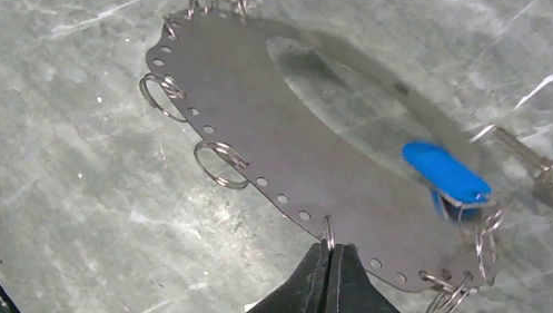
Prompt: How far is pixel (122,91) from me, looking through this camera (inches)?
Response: 11.5 in

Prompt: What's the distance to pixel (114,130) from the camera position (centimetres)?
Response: 29.1 cm

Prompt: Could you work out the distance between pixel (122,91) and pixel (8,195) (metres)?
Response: 0.093 m

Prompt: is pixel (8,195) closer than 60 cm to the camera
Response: yes

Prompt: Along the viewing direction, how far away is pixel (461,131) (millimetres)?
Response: 240 mm

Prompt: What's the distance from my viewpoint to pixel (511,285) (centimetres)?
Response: 22.9 cm

